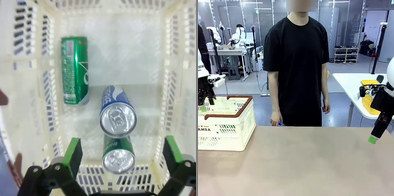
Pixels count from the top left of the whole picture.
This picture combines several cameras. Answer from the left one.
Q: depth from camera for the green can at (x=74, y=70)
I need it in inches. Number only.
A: 10.0
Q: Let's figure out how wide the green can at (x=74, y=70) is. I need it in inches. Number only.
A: 1.9
